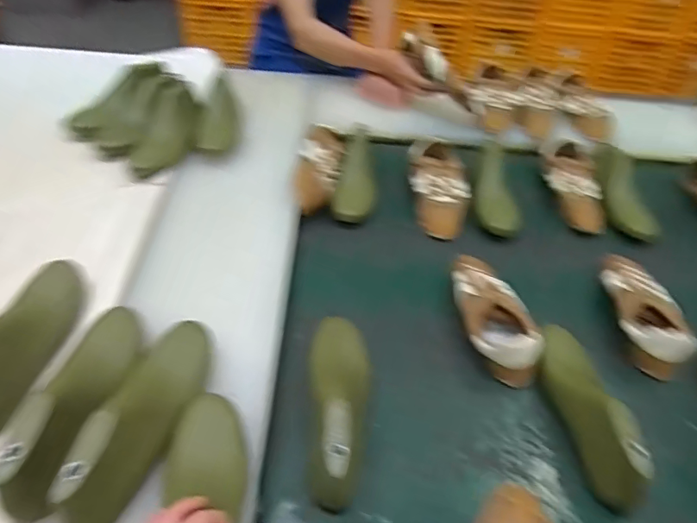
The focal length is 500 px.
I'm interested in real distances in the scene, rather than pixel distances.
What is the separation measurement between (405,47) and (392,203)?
0.411 meters

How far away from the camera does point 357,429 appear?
636mm

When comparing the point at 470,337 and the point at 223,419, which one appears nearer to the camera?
the point at 223,419

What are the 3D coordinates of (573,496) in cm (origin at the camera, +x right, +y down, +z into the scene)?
(28.2, 29.5, 62.8)

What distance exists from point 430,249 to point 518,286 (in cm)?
17.0

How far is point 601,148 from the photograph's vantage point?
1080mm

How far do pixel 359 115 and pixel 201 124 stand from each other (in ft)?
1.189

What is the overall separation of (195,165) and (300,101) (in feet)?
1.244

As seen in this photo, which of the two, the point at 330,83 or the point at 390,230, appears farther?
the point at 330,83

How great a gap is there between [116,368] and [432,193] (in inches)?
24.52

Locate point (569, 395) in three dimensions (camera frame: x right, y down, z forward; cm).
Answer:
(28.5, 17.3, 64.5)

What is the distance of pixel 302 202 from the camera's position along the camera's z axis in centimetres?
92.4

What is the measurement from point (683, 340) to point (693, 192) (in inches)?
21.26

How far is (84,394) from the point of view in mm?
564

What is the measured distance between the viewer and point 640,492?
55.7 centimetres

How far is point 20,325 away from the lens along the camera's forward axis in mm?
587

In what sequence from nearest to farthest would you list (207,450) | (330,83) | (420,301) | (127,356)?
(207,450) → (127,356) → (420,301) → (330,83)

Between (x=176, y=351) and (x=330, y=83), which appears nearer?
(x=176, y=351)

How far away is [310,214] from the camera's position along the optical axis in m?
0.934

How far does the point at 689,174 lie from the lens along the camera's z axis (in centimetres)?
111.2

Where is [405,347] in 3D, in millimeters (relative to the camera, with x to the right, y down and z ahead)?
(88, 133, 775)

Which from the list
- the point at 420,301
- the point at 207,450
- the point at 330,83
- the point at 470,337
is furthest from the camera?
the point at 330,83

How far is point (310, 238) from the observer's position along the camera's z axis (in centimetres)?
88.7
